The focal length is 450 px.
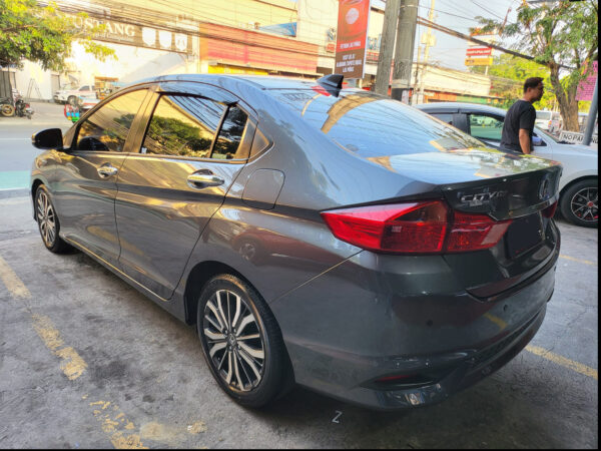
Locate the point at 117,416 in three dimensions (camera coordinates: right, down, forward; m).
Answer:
(-0.86, 0.90, 2.10)

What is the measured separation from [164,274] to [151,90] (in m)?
1.19

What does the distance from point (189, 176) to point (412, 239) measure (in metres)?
1.23

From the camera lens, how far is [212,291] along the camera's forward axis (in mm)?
2219

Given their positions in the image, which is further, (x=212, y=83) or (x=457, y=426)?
(x=212, y=83)

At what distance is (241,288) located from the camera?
2.01 metres

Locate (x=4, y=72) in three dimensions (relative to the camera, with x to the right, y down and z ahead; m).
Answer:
(-17.41, -8.99, 26.31)

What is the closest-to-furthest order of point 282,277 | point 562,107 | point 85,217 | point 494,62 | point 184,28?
point 282,277
point 85,217
point 562,107
point 184,28
point 494,62

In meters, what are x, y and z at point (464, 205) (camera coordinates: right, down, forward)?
(0.59, -0.07, 1.60)

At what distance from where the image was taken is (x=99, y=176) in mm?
3064

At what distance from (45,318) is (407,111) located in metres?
2.73

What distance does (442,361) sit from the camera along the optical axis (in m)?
1.64

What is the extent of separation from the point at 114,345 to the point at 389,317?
1900mm

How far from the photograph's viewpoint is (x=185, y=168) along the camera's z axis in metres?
2.35

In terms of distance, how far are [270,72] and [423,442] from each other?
104 feet

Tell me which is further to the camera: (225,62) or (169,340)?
(225,62)

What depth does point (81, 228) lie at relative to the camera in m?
3.45

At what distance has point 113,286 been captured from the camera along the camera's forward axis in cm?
360

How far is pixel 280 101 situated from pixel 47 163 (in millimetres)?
2761

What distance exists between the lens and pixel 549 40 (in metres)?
13.3

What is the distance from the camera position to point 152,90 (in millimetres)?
2846

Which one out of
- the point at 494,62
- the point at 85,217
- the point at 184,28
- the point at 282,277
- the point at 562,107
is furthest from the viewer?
the point at 494,62

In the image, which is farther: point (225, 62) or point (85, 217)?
point (225, 62)
